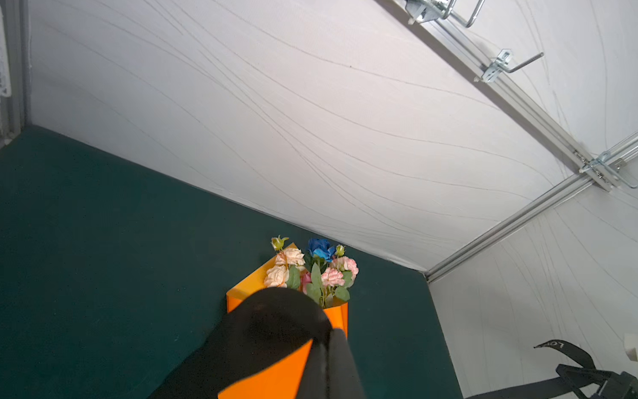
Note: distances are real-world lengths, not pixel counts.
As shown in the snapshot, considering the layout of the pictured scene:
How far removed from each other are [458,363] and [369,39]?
2.819 ft

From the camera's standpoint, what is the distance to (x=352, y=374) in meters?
0.075

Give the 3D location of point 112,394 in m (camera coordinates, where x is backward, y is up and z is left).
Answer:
(-0.425, -0.258, 0.293)

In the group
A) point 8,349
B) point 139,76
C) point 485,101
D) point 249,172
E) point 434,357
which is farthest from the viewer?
point 434,357

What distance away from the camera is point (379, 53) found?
0.486 m

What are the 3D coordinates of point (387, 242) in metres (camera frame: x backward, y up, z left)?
(-0.893, -0.124, -0.213)

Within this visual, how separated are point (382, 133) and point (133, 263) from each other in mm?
533

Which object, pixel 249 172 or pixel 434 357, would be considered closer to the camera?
pixel 249 172

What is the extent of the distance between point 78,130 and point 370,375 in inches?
30.40

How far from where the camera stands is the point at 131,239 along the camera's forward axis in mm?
557

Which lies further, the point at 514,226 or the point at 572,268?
the point at 514,226

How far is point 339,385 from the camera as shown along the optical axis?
0.235 ft

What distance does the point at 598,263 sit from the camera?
26.37 inches

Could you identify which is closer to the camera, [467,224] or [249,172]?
[249,172]

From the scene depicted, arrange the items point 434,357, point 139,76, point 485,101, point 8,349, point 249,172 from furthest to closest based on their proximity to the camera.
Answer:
point 434,357 → point 249,172 → point 485,101 → point 139,76 → point 8,349

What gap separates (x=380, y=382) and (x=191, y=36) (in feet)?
2.456

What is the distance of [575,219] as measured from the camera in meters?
0.739

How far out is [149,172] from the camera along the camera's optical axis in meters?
0.659

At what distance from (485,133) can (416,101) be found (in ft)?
0.628

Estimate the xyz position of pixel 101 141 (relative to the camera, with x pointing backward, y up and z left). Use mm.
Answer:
(-579, 109, 432)

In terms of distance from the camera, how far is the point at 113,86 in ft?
1.640

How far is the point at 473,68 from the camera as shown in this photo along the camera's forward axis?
487 millimetres

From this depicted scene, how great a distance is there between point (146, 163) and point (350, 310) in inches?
22.59
